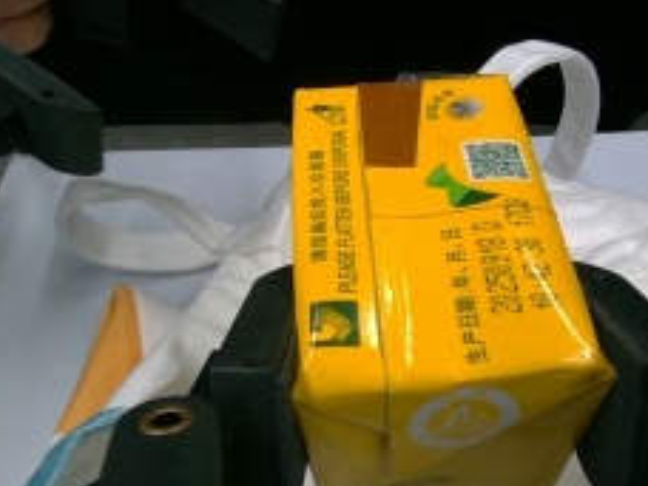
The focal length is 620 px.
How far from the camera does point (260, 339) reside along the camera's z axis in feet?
0.249

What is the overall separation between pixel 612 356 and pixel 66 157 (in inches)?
6.46

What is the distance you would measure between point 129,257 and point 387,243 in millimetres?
273

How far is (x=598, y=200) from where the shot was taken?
0.662 ft

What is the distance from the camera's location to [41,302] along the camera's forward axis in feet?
1.066

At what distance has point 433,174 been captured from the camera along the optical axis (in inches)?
3.21

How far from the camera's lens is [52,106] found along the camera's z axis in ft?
0.581

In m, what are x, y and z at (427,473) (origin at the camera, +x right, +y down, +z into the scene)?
(0.014, 0.030, 0.078)

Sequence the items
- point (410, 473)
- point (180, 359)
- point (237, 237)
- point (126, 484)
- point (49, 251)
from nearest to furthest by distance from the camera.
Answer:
1. point (126, 484)
2. point (410, 473)
3. point (180, 359)
4. point (237, 237)
5. point (49, 251)

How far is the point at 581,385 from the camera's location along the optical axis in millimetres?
66

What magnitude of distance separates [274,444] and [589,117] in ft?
0.865

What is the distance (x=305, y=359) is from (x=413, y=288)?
0.015 m

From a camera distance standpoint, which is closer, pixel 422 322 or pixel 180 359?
pixel 422 322

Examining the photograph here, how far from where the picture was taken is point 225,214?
35.8cm

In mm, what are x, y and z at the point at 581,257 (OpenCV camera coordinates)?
(77, 4, 178)

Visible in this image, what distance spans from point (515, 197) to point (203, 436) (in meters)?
0.047

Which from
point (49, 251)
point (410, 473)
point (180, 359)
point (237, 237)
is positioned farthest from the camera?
point (49, 251)

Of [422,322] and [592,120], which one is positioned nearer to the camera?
[422,322]

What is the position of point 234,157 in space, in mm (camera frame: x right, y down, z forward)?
(-54, -52, 390)

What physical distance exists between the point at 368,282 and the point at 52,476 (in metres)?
0.113

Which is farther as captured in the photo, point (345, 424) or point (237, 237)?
point (237, 237)

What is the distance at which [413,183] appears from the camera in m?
0.081

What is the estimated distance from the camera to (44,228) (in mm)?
360
